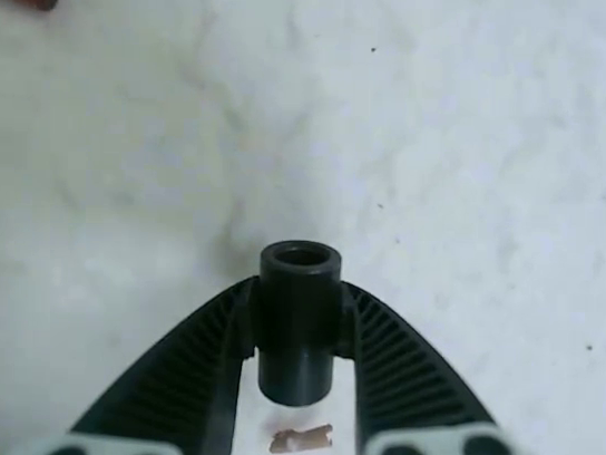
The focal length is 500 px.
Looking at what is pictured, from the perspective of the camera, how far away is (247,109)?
0.13m

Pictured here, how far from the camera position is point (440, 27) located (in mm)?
123

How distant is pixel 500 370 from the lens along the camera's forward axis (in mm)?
152

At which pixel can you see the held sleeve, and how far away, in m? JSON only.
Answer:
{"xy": [301, 334], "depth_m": 0.116}

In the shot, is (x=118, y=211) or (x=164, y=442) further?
(x=118, y=211)

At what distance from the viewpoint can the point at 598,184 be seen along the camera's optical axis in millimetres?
136

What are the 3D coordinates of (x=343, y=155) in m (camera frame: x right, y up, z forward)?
(0.011, 0.019, 0.132)

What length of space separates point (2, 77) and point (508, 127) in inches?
5.04

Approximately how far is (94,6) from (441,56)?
8.5 centimetres

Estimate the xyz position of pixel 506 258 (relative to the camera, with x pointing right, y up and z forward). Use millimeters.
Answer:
(57, -9, 141)

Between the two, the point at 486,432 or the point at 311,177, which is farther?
the point at 311,177

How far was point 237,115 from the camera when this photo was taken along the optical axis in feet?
0.42

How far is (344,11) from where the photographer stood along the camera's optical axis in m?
0.12

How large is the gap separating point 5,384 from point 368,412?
0.387ft

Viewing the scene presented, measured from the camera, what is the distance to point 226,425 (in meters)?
0.10

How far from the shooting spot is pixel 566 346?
0.15m

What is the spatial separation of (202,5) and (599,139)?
108mm
